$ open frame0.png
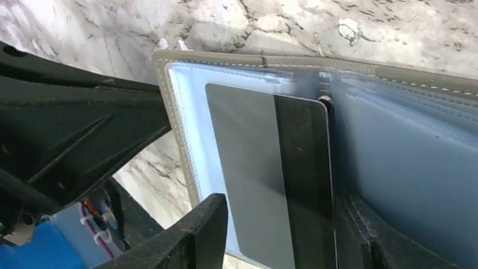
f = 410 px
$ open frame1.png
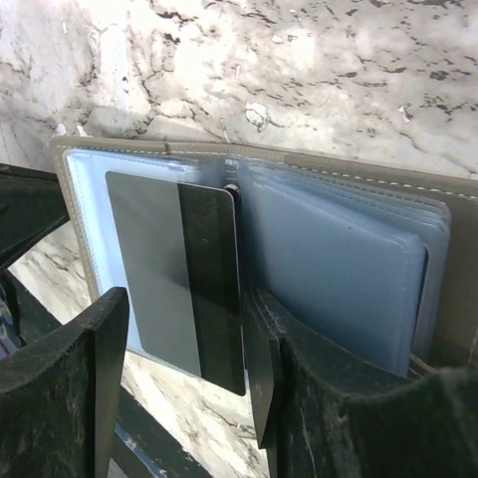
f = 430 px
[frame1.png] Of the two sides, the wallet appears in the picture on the right.
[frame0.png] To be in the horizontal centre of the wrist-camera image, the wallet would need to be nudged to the left.
